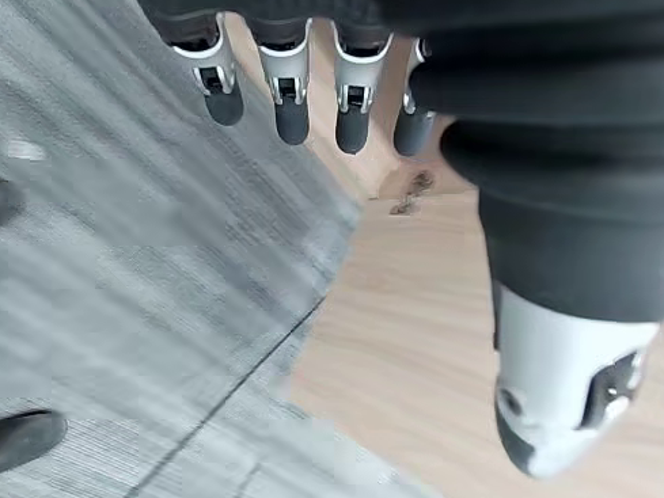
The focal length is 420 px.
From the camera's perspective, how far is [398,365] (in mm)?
595

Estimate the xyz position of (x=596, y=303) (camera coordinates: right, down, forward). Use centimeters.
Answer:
(3.8, 0.8, 6.2)

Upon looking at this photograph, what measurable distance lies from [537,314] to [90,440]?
710 millimetres

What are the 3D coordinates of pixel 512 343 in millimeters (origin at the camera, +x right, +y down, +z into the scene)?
(32, 17, 77)

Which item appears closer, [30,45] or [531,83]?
[531,83]

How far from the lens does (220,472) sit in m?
0.736

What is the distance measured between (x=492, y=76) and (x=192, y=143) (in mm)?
683

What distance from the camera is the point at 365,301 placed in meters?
0.703

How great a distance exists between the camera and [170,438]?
0.678 metres

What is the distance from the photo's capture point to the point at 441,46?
61mm

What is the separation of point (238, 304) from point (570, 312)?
709 mm

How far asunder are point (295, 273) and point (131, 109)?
1.276ft

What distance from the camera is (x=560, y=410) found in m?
0.076

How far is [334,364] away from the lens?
2.222 feet

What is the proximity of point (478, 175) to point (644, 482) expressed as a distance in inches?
17.51

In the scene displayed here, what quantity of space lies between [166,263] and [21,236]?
18.8 centimetres

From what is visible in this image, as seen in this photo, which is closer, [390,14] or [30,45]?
[390,14]

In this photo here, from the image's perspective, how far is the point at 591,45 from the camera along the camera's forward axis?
0.154 feet

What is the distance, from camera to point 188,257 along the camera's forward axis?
68.0 cm

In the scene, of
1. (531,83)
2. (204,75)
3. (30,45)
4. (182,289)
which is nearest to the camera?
(531,83)

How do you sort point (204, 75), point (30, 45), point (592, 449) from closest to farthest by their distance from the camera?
point (204, 75) → point (592, 449) → point (30, 45)

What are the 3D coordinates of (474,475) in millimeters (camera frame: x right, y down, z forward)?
(152, 243, 460)

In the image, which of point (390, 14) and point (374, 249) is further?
point (374, 249)
